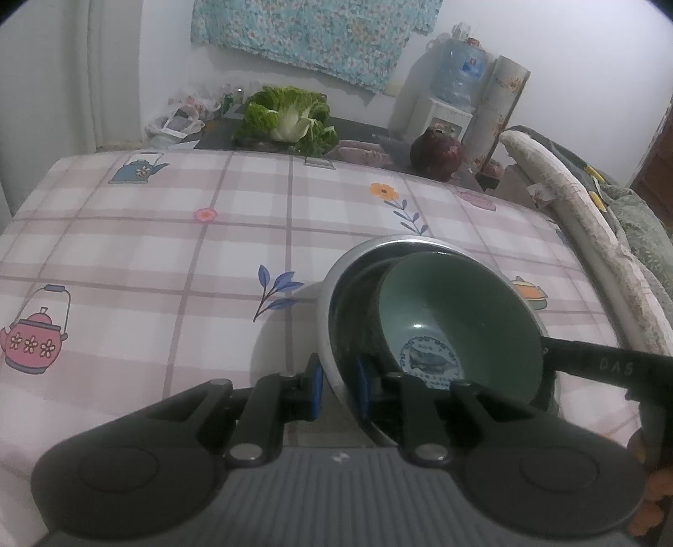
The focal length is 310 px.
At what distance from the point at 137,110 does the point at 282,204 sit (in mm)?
1433

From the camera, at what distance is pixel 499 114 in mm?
1527

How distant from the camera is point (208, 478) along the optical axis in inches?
1.90

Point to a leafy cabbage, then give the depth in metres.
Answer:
(290,118), 0.454 metres

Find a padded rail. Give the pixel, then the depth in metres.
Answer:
(589, 218), 0.415 metres

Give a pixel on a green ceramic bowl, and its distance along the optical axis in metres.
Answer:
[458,311], 0.213 metres

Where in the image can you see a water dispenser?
(454,76)

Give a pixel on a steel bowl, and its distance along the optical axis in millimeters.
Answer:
[332,303], 168 millimeters

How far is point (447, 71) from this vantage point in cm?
136.4

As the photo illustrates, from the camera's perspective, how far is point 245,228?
0.261 meters

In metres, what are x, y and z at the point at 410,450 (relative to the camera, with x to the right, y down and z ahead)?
(0.015, 0.035, 0.060)

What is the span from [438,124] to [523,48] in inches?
33.37

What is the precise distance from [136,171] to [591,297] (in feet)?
1.986

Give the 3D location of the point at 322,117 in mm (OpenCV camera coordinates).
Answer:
(-28, -299, 495)

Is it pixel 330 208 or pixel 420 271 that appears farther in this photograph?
pixel 330 208

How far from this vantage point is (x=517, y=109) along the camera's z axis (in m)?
1.541

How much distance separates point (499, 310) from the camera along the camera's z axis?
200 millimetres

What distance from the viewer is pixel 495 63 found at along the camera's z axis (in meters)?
1.353

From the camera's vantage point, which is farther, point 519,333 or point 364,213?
point 364,213

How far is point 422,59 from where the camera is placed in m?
1.457

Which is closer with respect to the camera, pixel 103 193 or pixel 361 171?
pixel 103 193

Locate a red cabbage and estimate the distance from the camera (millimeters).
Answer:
[437, 154], 493 millimeters

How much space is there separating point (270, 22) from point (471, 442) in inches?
77.49
